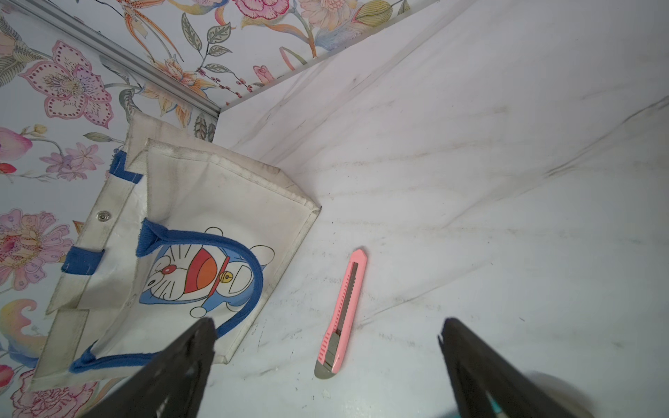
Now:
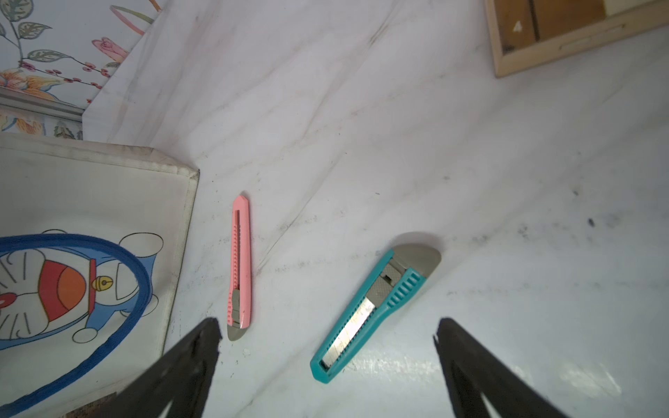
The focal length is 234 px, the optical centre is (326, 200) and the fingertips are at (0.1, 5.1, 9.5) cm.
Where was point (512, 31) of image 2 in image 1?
out of view
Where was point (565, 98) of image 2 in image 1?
out of view
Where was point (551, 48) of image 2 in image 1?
out of view
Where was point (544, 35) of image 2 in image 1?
out of view
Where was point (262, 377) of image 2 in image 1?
out of view
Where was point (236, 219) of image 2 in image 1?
[352, 270]
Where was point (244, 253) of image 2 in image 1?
[353, 304]
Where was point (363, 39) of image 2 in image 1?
[539, 167]
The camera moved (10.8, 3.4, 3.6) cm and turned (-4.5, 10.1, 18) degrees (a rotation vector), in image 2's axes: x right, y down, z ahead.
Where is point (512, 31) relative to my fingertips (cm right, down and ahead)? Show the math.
Match in image 1: out of view, so can't triangulate
Estimated depth ≈ 13.7 cm
Right of the camera ≈ 10.9 cm
Down from the camera ≈ -9.2 cm
Offset = (right, down, depth) - fingertips = (10.9, -9.2, 13.7) - (0.1, 5.1, 9.5) = (10.8, -14.3, 4.2) cm
Between the fingers? no
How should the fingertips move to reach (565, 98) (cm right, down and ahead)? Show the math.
Match in image 1: out of view, so can't triangulate
Estimated depth ≈ 14.7 cm
Right of the camera ≈ 15.1 cm
Down from the camera ≈ -6.0 cm
Offset = (right, down, depth) - fingertips = (15.1, -6.0, 14.7) - (0.1, 5.1, 9.5) = (15.0, -11.1, 5.2) cm
Between the fingers? no
